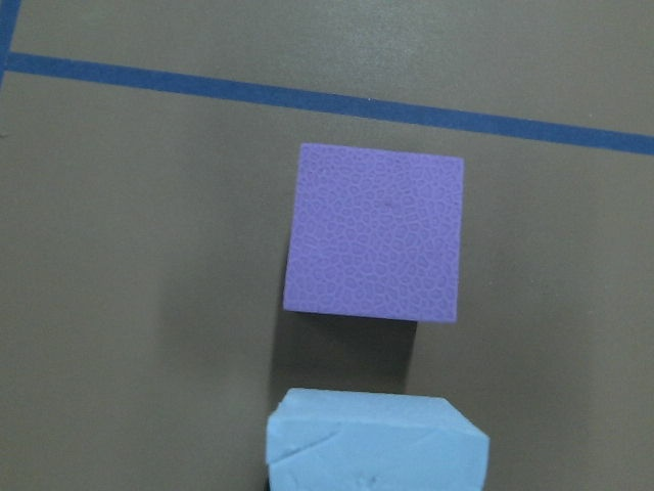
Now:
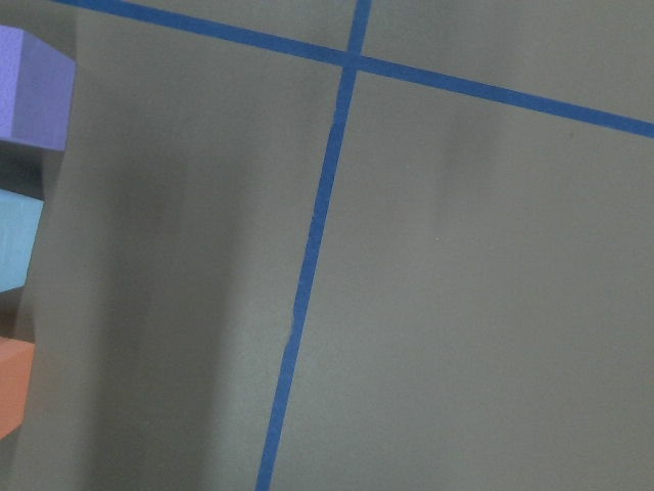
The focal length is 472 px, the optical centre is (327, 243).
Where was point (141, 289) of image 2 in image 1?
out of view
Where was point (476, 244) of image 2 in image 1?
out of view
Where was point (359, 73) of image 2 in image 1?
out of view
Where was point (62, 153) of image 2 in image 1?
[414, 324]
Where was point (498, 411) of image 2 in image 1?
out of view
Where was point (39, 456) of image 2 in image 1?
out of view
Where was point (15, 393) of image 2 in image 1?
out of view
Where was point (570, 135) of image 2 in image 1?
out of view
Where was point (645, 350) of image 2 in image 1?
out of view
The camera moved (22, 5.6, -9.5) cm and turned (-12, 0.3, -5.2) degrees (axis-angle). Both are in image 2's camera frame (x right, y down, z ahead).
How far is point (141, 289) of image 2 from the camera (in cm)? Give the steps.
In image 1: out of view, so can't triangulate
Depth by eye ~ 33.3 cm
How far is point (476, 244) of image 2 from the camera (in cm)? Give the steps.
In image 1: out of view, so can't triangulate
Depth by eye ~ 34.0 cm
